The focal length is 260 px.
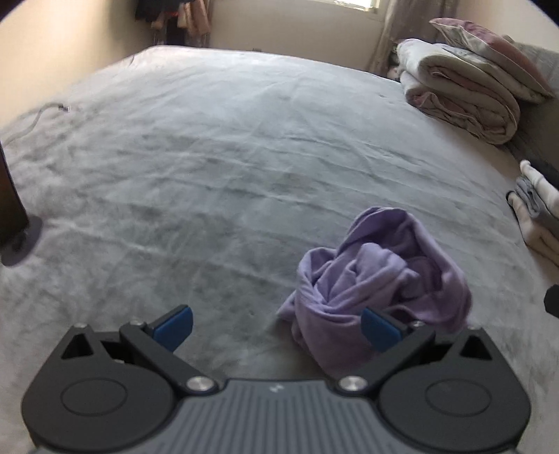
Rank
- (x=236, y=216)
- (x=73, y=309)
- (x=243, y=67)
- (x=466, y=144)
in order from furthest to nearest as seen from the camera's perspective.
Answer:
(x=243, y=67) → (x=466, y=144) → (x=236, y=216) → (x=73, y=309)

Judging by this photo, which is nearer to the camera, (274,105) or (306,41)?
(274,105)

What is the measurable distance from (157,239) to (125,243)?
3.8 centimetres

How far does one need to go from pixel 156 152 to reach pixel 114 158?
2.92 inches

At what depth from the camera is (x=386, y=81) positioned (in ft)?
3.474

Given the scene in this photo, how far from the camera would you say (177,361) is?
71mm

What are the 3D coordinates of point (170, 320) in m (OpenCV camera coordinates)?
(-0.051, 0.036, 0.117)

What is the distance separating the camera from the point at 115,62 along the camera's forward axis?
4.859 ft

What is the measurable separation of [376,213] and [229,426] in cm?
21.7

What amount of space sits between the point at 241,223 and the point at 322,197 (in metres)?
0.116

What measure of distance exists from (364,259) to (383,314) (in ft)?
0.212

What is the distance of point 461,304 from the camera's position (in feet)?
0.557

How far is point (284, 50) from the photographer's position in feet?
6.309

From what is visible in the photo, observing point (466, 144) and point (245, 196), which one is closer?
point (245, 196)

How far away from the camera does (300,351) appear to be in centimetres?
19.9

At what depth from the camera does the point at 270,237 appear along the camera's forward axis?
27.6 centimetres

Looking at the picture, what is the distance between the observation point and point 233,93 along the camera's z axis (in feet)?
1.948

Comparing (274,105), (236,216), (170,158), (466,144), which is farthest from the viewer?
(466,144)

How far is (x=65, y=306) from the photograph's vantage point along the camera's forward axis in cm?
18.6

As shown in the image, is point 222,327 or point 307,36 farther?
point 307,36

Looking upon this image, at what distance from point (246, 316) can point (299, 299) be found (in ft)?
0.173

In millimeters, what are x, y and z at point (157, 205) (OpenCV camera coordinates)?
(-141, -49, 286)

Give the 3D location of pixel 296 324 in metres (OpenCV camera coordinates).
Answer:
(0.017, 0.064, 0.209)
